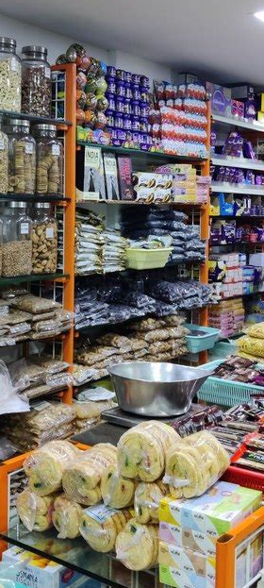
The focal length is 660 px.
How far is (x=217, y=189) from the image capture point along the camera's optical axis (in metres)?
5.72

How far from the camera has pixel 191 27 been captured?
4.25 meters

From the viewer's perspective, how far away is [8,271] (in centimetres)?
367

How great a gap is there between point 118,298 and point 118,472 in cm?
316

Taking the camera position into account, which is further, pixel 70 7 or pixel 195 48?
pixel 195 48

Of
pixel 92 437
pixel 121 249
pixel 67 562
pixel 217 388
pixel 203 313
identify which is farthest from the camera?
pixel 203 313

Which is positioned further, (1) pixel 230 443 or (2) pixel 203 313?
(2) pixel 203 313

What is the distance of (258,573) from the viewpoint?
1.60 meters

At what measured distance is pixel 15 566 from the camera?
134cm

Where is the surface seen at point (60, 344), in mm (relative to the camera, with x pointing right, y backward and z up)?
(-448, -4238, -310)

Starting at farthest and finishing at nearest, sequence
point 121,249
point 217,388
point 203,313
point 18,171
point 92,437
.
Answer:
point 203,313 > point 121,249 > point 18,171 > point 217,388 > point 92,437

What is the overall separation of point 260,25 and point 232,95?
211 centimetres

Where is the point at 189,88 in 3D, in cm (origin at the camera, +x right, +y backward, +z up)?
(47, -520, 165)

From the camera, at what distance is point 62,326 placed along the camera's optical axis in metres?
4.05

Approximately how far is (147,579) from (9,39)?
2.90 meters

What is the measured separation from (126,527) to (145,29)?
3.55 meters

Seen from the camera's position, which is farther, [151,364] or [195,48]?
[195,48]

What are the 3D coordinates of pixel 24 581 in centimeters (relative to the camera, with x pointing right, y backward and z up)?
(-27, -179, -73)

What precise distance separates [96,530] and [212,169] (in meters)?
4.55

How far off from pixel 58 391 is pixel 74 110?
67.8 inches

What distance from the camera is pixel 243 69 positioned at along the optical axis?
18.4ft

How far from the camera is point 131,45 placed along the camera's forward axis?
478 cm

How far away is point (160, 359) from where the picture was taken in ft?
16.4
